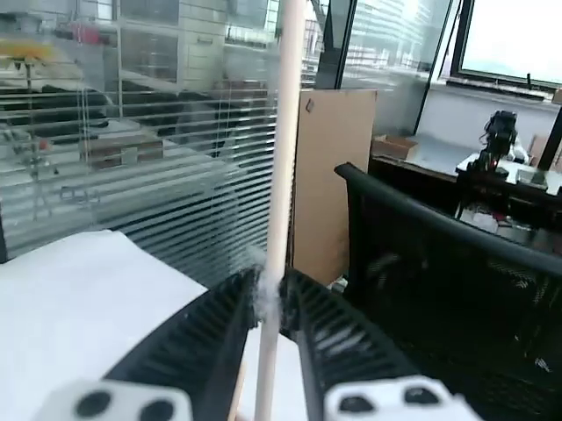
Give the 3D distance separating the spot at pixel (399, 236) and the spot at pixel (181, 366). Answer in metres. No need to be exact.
0.55 metres.
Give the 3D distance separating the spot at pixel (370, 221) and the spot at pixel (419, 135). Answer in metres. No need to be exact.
1.64 metres.
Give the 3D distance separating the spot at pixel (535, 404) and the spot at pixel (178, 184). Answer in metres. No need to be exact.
0.78 metres.
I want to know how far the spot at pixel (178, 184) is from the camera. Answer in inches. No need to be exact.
35 inches.
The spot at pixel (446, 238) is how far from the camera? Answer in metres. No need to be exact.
0.51 metres.
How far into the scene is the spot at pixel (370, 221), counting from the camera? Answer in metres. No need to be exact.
0.65 metres.
